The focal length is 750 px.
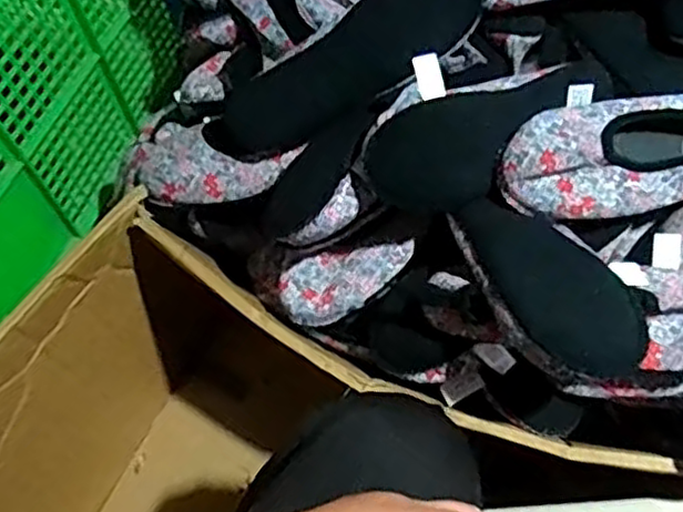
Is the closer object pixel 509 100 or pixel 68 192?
pixel 509 100

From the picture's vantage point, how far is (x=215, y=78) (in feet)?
2.636

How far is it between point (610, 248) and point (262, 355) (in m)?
0.454

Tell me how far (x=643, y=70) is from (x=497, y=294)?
0.970ft

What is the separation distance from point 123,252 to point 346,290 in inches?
9.28

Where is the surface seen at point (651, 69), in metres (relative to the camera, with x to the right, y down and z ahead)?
(0.295, -0.178, 0.686)

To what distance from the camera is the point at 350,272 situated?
0.684 meters

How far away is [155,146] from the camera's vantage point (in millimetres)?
789

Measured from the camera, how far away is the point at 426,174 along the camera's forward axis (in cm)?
69.0

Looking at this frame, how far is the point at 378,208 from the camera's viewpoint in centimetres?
68.0

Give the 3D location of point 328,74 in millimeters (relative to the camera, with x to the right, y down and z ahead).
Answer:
(-12, -171, 701)

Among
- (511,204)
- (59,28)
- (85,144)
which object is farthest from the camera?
(85,144)

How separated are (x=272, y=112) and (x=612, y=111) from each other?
12.20 inches

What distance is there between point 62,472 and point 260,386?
24.0cm

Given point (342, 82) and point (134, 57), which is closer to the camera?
point (342, 82)

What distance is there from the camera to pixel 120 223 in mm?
730

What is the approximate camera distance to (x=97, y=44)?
0.850 metres

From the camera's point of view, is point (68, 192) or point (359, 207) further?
point (68, 192)

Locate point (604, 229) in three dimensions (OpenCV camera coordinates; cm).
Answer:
(23.2, -2.3, 64.0)

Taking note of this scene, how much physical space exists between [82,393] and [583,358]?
52.0cm

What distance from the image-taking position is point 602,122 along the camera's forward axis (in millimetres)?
599

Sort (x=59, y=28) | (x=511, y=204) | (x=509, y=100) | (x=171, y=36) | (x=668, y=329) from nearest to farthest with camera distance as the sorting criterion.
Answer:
(x=668, y=329) < (x=511, y=204) < (x=509, y=100) < (x=59, y=28) < (x=171, y=36)

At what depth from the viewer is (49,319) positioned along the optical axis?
2.332 ft
